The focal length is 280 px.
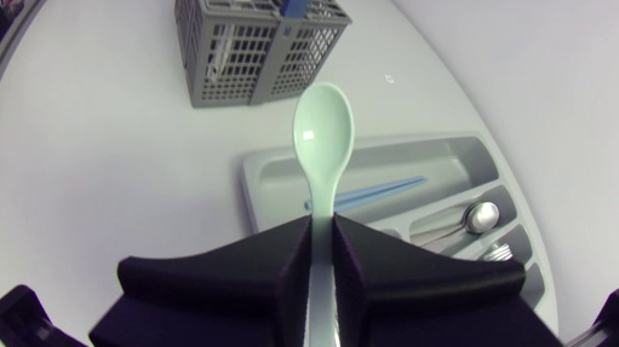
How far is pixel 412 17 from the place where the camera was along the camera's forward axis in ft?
2.171

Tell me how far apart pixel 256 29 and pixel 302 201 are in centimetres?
16.2

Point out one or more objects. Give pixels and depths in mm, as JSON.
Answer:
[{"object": "pale green spoon", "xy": [317, 137], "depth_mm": 110}]

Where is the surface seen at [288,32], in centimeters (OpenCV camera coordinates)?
(-1.9, -12.2, 21.6)

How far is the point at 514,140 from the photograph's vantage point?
0.485 metres

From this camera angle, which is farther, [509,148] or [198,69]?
[509,148]

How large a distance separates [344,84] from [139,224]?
1.049 feet

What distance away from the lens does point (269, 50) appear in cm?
22.6

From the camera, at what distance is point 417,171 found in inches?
13.79

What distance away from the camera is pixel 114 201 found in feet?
0.631

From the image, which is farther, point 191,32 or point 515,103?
point 515,103

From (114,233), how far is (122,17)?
0.307 meters

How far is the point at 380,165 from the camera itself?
0.320 m

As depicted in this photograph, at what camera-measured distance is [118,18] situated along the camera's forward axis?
0.904ft

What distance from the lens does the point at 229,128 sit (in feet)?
0.894

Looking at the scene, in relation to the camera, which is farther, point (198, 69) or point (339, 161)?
point (198, 69)

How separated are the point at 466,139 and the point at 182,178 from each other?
1.217 ft

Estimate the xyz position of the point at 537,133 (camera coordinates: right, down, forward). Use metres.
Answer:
(0.480, -0.073, 0.431)
